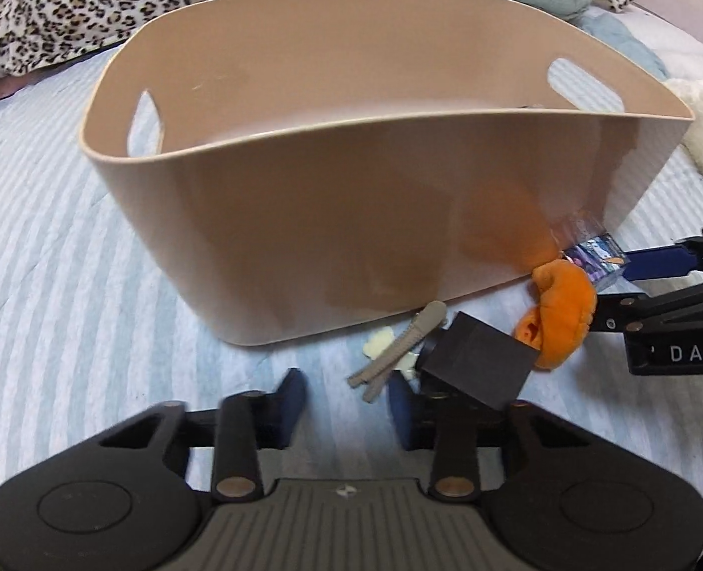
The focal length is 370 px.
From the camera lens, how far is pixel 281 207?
0.302 ft

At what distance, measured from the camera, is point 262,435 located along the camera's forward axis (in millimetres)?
94

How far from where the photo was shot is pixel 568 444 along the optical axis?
7.3cm

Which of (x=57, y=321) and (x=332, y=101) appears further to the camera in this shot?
(x=332, y=101)

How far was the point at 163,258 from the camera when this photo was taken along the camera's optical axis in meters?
0.107

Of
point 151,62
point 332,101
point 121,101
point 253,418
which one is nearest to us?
point 253,418

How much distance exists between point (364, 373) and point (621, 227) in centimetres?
21.8

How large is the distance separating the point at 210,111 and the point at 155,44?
75 mm

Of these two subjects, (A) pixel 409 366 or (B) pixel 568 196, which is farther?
(A) pixel 409 366

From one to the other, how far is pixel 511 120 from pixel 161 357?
0.568ft

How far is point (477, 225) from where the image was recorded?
12.5 cm

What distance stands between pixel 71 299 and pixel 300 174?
0.184 m

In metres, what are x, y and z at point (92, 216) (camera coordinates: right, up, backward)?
(-0.183, 0.050, -0.214)

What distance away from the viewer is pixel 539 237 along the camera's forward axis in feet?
0.492

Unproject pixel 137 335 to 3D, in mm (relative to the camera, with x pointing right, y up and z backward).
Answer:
(-110, -26, -168)

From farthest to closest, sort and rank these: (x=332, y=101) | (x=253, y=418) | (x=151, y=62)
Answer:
(x=332, y=101) → (x=151, y=62) → (x=253, y=418)

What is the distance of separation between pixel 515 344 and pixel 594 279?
68 millimetres

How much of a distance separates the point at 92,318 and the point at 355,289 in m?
0.150

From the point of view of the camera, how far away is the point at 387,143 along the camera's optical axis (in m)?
0.083

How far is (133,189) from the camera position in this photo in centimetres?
7.9

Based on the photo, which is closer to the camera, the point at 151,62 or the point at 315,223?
the point at 315,223

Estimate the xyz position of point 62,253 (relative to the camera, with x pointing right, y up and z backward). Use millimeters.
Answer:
(-195, 23, -196)

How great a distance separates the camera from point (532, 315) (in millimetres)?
159
